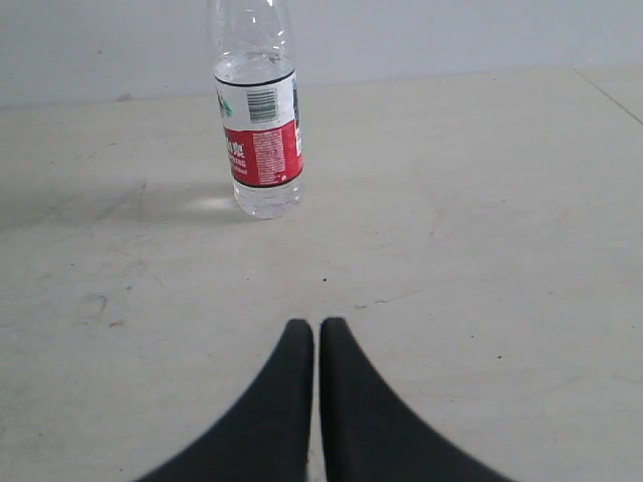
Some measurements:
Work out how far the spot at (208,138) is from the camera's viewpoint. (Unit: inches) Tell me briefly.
From the lens, the spot at (208,138) is about 22.1 in away.
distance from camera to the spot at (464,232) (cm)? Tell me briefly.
Measured from the camera, the spot at (464,232) is 40.5 cm away.
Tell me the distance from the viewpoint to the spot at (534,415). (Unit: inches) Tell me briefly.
The spot at (534,415) appears at a camera distance of 10.9 in.
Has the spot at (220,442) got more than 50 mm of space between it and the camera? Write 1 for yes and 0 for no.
1
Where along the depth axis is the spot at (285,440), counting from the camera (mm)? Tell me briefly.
The estimated depth of the spot at (285,440) from the camera is 69 mm.
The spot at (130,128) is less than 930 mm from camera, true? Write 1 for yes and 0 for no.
1
